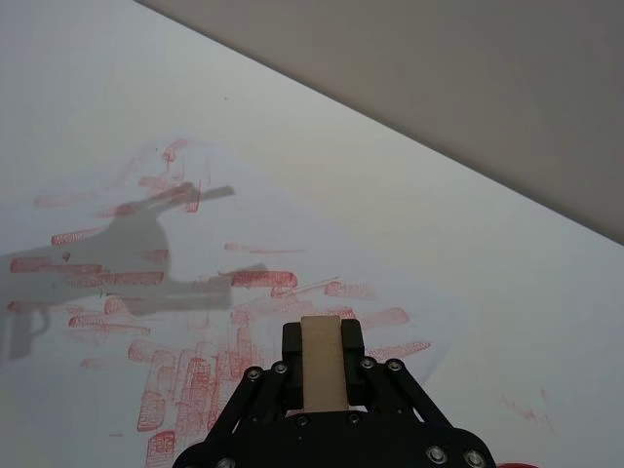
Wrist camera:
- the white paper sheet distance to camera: 235 mm.
